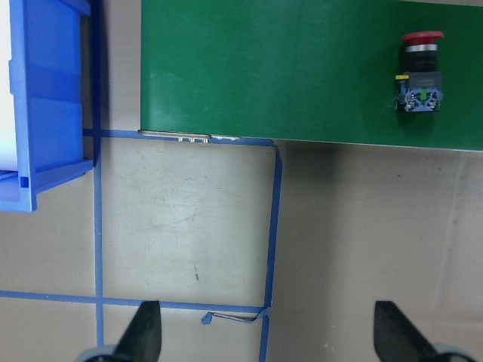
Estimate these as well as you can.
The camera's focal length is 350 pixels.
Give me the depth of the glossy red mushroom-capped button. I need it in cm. about 35.1 cm
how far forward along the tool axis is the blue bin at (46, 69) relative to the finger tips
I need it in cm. about 21.5 cm
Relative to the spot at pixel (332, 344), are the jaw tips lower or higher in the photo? higher
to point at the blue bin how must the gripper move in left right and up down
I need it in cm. left 21.7 cm; up 15.0 cm
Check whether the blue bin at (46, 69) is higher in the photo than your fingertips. yes
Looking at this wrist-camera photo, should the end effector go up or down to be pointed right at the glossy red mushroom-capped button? up
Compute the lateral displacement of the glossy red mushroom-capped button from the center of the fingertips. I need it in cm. right 16.2 cm
